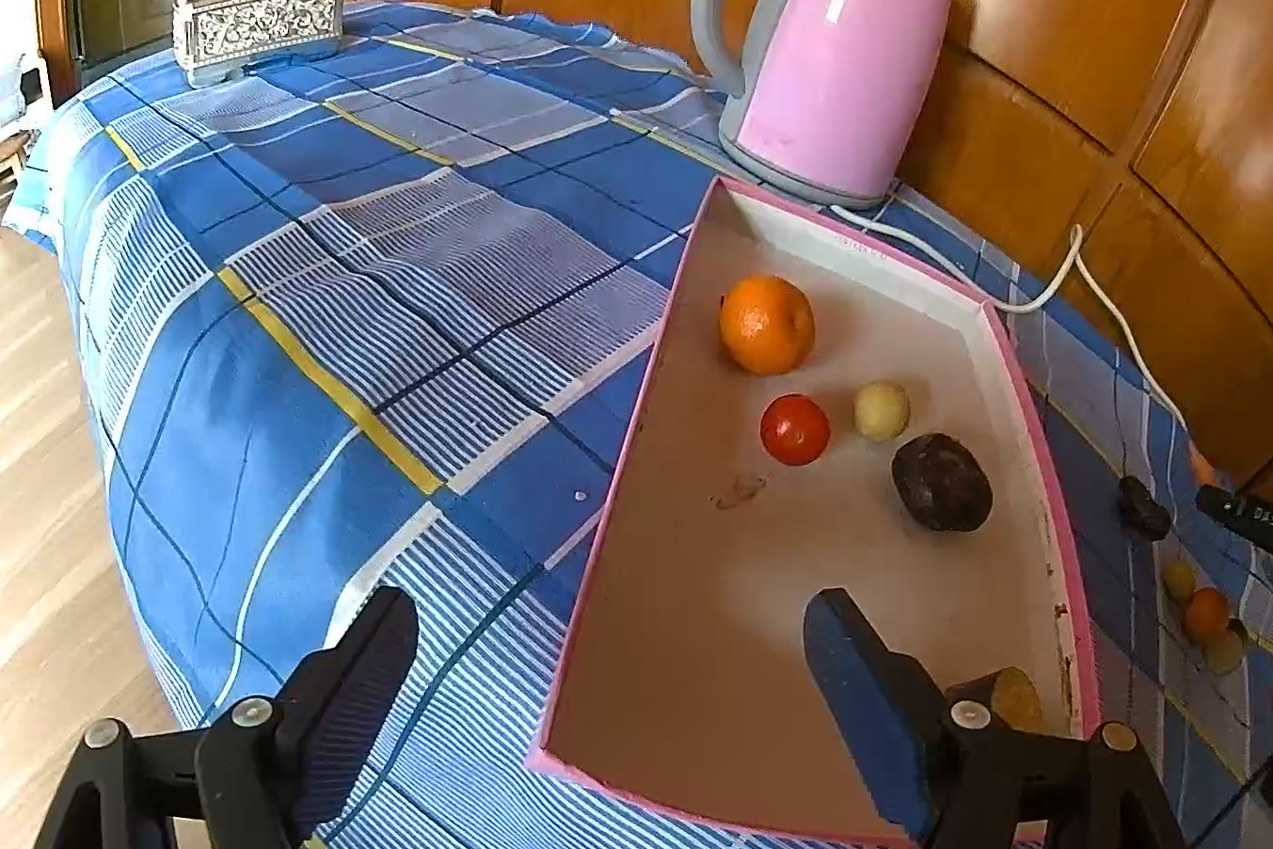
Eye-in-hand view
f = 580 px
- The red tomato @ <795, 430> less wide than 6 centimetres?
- Yep
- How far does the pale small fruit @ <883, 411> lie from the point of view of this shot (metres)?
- About 0.214 metres
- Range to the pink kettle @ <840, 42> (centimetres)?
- About 29.4 centimetres
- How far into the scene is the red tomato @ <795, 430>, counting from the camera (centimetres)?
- About 19.4 centimetres
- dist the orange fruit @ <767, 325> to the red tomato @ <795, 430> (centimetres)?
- About 4.5 centimetres
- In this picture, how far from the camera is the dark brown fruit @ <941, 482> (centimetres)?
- About 19.1 centimetres
